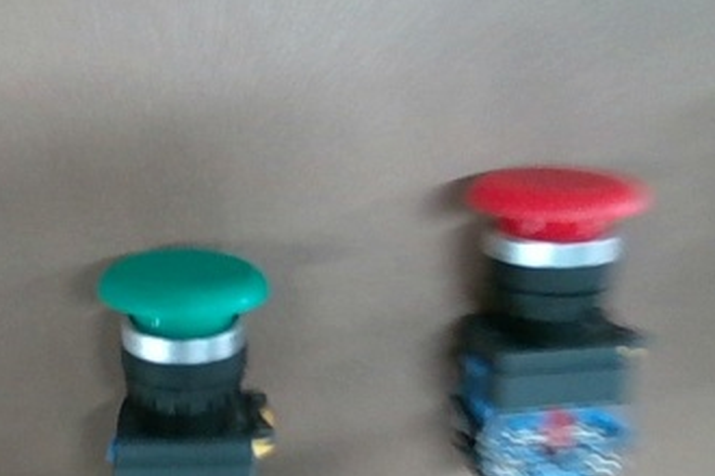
A tool is carried from the red button near (553,204) straight over to the green button near (176,291). Does it head right or left in the picture?
a) left
b) right
a) left
If someone pokes the right side of the green button near (176,291) from the camera's perspective, does it slide closer or farther with respect to the red button near (553,204)?
a) farther
b) closer
a) farther
If you slide a sheet of paper down over the printed photo from its top edge, which of the green button near (176,291) or the red button near (553,204) gets hidden first?
a) the green button
b) the red button
b) the red button
Trimming the image upward from its lower edge, which of the green button near (176,291) or the red button near (553,204) is the last to be trimmed off?
a) the green button
b) the red button
b) the red button
